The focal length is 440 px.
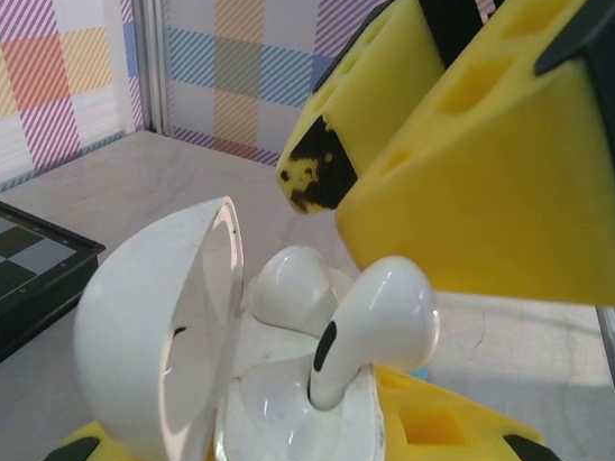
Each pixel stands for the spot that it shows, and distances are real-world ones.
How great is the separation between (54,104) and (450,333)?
609 mm

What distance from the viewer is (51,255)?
0.395m

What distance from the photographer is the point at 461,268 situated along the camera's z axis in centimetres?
6.4

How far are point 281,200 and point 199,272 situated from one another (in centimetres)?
54.9

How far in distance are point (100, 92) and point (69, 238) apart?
37.6cm

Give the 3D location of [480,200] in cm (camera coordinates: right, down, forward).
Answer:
(2.2, -0.4, 5.6)

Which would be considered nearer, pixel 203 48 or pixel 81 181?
pixel 81 181

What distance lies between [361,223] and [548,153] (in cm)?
2.8

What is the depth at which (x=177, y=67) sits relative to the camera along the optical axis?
30.25 inches

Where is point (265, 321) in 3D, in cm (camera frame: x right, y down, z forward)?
(-0.6, 1.4, 6.7)

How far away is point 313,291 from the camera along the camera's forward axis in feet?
0.224

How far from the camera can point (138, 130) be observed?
2.646ft

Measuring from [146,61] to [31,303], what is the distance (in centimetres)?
53.3

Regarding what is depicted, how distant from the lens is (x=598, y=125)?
0.155ft

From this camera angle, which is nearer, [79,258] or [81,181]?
[79,258]

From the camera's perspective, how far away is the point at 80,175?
0.605m

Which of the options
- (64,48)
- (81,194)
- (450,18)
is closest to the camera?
(450,18)

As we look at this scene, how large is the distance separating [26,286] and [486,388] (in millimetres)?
396

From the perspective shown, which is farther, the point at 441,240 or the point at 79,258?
the point at 79,258

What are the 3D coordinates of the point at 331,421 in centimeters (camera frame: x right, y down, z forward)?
(0.3, 2.4, 5.6)

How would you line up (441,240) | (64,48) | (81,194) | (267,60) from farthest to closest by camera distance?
(267,60), (64,48), (81,194), (441,240)

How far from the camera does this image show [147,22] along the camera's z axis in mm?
715

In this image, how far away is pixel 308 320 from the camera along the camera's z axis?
6.7cm
